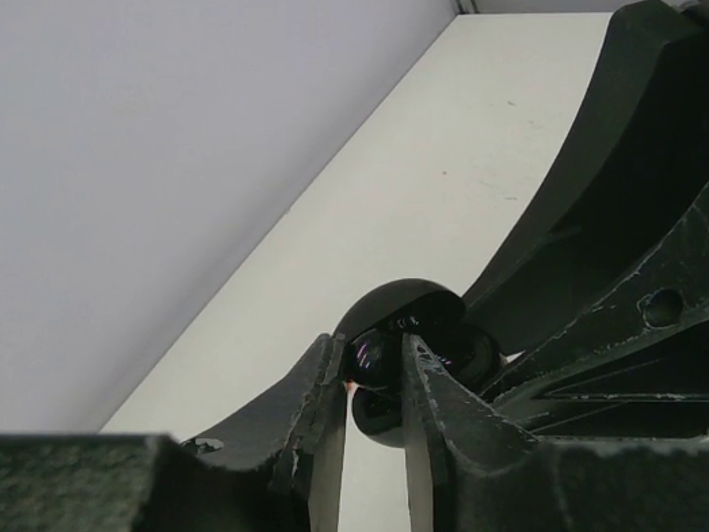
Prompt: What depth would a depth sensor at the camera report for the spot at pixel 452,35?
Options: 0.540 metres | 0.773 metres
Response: 0.773 metres

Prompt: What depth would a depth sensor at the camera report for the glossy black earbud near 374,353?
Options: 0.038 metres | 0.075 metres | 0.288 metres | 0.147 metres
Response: 0.147 metres

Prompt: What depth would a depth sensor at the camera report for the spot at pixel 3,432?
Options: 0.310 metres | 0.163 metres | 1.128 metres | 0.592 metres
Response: 0.592 metres

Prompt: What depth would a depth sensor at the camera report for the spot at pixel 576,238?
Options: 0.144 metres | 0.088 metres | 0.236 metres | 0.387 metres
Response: 0.144 metres

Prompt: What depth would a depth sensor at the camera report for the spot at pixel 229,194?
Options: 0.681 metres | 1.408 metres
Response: 0.681 metres

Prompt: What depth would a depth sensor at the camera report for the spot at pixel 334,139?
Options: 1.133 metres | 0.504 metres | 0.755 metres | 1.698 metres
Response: 0.755 metres

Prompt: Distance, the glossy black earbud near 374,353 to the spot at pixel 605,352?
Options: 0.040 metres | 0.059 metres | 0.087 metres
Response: 0.059 metres

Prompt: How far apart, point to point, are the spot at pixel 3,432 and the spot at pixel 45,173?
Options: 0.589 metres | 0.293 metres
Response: 0.293 metres

